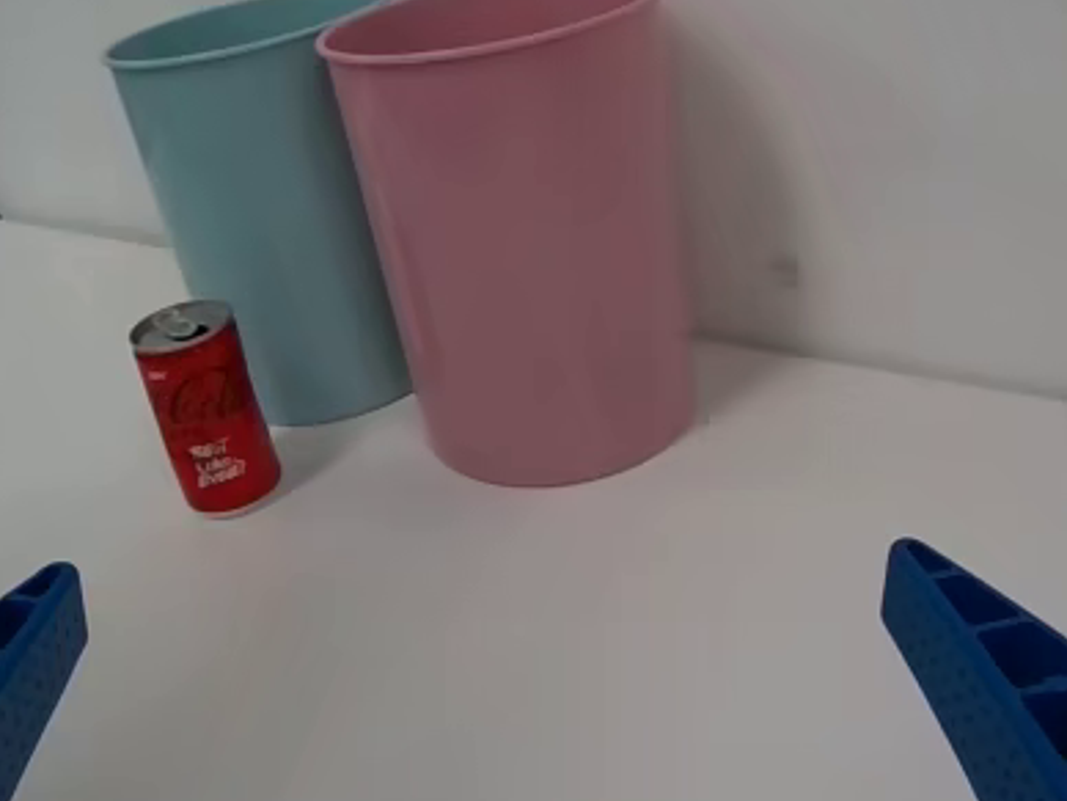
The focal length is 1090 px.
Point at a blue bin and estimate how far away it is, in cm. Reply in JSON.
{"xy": [273, 199], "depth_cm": 57.1}
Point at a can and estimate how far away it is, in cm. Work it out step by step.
Pixel: (207, 406)
Endpoints: (175, 307), (237, 510)
Apparent size = √((237 − 175)² + (510 − 307)²) = 212 px
Real size ≈ 10.9 cm
Distance = focal length × real size / apparent size = 1090 × 10.9 / 212 = 56.0 cm
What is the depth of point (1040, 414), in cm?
51.9
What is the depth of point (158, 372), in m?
0.524
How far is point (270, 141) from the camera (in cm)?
55.6
